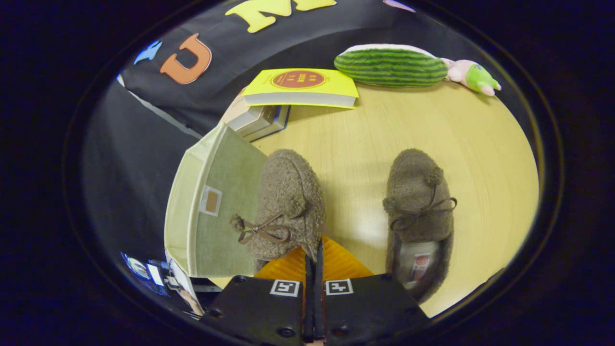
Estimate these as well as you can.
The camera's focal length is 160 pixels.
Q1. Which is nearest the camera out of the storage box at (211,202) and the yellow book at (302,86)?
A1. The storage box is nearer.

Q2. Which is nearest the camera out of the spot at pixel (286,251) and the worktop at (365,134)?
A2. The spot at pixel (286,251) is nearer.

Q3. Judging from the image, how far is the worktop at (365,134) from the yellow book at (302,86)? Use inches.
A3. About 7.3 inches.

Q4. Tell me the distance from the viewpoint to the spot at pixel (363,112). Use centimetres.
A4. Roughly 31.2 centimetres.

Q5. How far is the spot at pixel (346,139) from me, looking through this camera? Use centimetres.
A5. I'd estimate 30.2 centimetres.

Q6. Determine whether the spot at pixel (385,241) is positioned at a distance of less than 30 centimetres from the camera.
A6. yep

